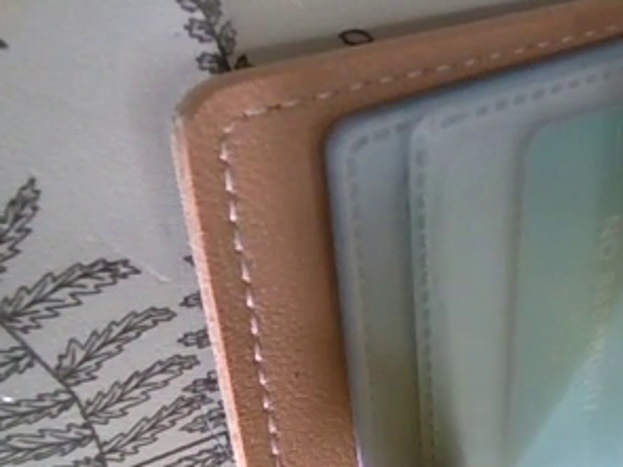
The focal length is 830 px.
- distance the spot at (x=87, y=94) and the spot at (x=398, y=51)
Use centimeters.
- approximately 2.6 cm
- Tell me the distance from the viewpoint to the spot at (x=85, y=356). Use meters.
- approximately 0.078 m
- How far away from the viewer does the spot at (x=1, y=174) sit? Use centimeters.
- approximately 6.9 cm
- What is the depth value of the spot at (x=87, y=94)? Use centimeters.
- approximately 6.9 cm
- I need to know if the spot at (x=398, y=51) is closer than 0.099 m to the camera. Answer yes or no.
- yes
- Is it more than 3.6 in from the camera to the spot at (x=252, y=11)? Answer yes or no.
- no
